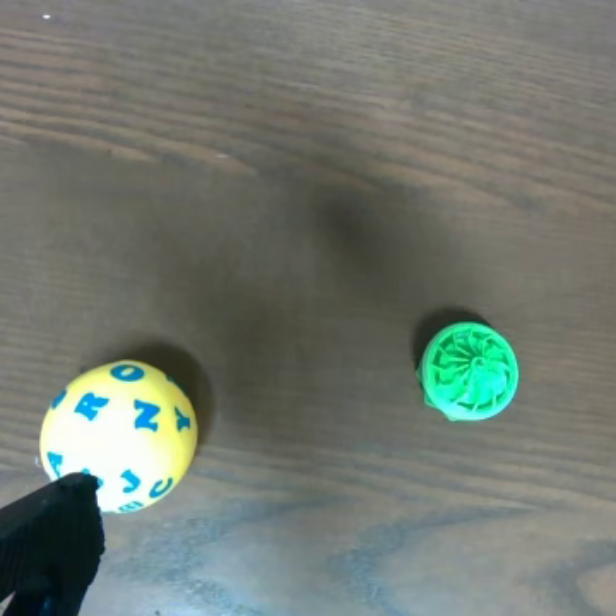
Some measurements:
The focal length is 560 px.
(1) Would the green round toy near (469, 361) be in the half of this photo touching the neighbouring image if the neighbour went on the right?
Solution: yes
(2) If the gripper visits the green round toy near (469, 361) and then comes home, is the outward part of the trip rightward as seen from the wrist camera?
Solution: yes
